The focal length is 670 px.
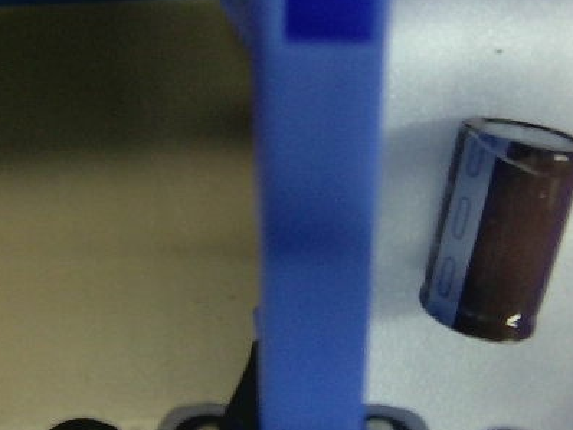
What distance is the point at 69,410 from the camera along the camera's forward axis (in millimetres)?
361

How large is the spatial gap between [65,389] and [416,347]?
0.185 meters

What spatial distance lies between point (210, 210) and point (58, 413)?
145 millimetres

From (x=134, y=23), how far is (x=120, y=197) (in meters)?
0.083

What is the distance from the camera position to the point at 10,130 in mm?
296

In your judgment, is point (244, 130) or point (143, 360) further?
point (143, 360)

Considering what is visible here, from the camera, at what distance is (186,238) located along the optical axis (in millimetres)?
328

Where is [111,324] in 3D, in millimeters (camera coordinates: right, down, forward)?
(-90, 57, 343)

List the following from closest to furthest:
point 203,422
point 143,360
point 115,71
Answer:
point 203,422 < point 115,71 < point 143,360

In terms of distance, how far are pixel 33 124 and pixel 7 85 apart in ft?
0.068

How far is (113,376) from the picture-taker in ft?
1.166

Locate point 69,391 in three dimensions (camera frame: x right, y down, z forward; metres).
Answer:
(-0.116, 0.095, 0.357)

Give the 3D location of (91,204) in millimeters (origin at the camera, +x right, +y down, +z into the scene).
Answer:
(-94, -5, 315)

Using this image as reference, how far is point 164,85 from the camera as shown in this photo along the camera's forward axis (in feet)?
0.972

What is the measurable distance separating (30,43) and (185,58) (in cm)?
6.8

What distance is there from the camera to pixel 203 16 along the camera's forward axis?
286 millimetres

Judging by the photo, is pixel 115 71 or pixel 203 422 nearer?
pixel 203 422

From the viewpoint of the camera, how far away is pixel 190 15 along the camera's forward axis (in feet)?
0.935

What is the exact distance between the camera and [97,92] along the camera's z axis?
0.963 ft

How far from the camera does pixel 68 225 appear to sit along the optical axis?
31.8 centimetres

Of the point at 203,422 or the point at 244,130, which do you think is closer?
the point at 203,422

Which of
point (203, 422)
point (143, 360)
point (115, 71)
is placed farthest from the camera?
point (143, 360)
